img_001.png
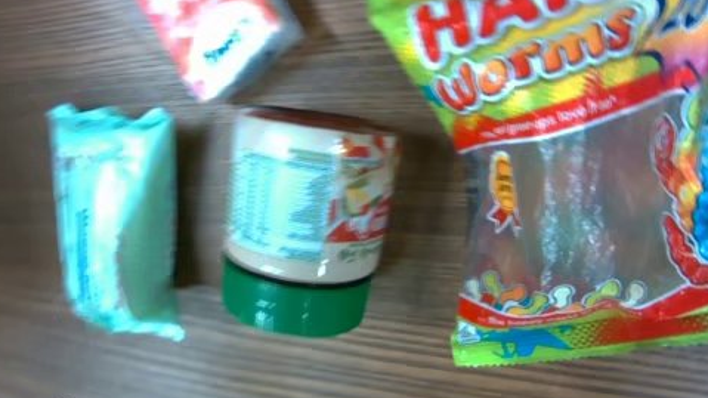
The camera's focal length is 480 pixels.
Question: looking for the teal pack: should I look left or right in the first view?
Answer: left

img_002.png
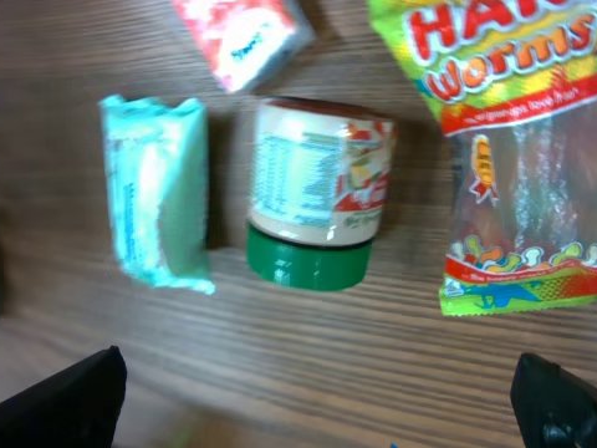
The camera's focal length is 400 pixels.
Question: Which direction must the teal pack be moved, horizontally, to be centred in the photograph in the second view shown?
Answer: right

